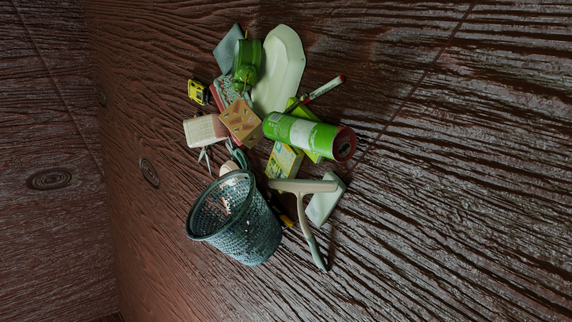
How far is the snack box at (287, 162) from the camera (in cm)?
105.9
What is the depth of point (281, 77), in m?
1.012
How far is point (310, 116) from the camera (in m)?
0.953
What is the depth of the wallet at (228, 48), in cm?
115.5
